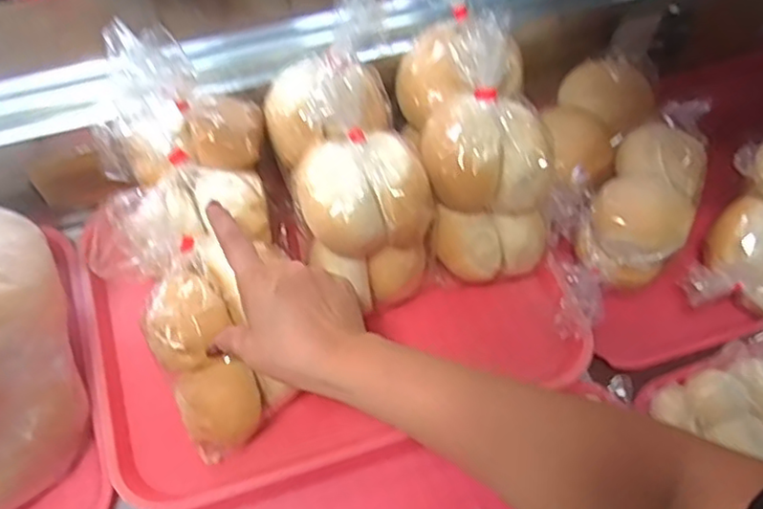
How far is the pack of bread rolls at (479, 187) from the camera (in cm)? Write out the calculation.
Opposite edges: (483, 90), (483, 283)
Physical size ≈ 16.0 cm
Size in the image = 283 − 90 = 193 px
Focal length ≈ 630 px
Depth = focal length × physical size ÷ size in the image = 630 × 16.0 ÷ 193 = 52.2 cm
